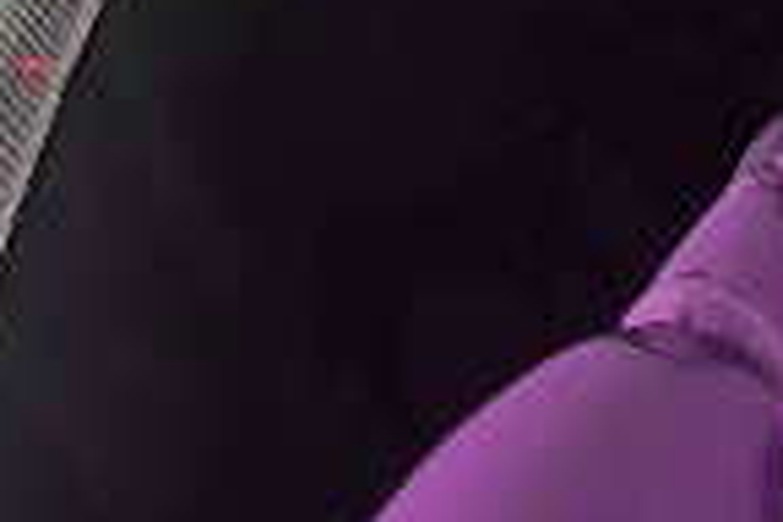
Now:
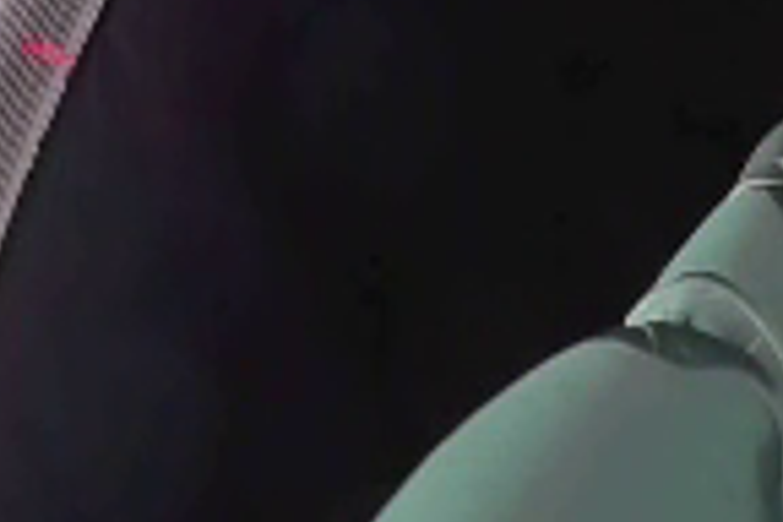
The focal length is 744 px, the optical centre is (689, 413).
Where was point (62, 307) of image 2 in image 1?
[62, 322]
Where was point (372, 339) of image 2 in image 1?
[372, 339]
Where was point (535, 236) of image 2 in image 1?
[532, 229]
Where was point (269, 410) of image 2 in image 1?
[271, 414]
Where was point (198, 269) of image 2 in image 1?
[197, 277]
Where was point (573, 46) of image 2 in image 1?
[565, 40]
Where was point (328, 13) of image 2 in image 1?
[321, 18]
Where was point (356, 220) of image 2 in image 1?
[353, 221]
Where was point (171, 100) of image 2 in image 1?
[165, 111]
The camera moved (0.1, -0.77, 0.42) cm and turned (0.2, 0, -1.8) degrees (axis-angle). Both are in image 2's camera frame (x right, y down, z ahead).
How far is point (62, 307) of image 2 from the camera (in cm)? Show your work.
Match in image 1: (62, 322)
Lens distortion: too large to triangulate
Depth by eye ≈ 83.4 cm
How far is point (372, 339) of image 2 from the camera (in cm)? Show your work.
Match in image 1: (372, 339)
Lens distortion: too large to triangulate
Depth by eye ≈ 70.5 cm
